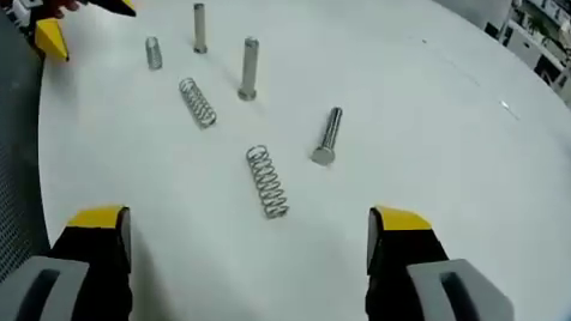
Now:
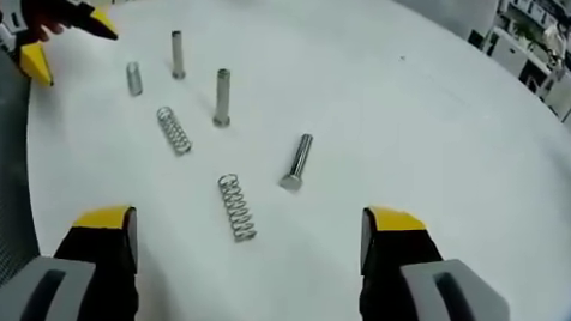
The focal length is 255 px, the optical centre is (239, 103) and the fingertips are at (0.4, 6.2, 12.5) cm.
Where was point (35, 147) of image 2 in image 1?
[47, 124]
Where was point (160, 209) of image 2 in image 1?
[183, 183]
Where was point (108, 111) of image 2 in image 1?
[126, 85]
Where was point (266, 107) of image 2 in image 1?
[293, 81]
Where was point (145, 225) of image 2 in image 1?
[166, 203]
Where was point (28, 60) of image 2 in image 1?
[43, 35]
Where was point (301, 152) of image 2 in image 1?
[331, 125]
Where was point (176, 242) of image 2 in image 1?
[201, 220]
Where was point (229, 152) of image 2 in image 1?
[256, 125]
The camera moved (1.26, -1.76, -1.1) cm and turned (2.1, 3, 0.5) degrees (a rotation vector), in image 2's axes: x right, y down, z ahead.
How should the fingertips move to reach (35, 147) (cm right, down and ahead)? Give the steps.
Match in image 1: (47, 124)
Lens distortion: too large to triangulate
Depth ≈ 19.6 cm
Right of the camera ≈ -21.0 cm
Down from the camera ≈ 4.6 cm
Offset = (right, down, depth) - fingertips = (-21.0, 4.6, 19.6) - (0.4, 6.2, 12.5) = (-21.4, -1.6, 7.1) cm
Between the fingers? no
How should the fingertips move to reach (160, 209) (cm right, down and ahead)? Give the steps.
Match in image 1: (183, 183)
Lens distortion: too large to triangulate
Depth ≈ 17.3 cm
Right of the camera ≈ -6.0 cm
Down from the camera ≈ 8.0 cm
Offset = (right, down, depth) - fingertips = (-6.0, 8.0, 17.3) - (0.4, 6.2, 12.5) = (-6.4, 1.8, 4.8) cm
Between the fingers? no
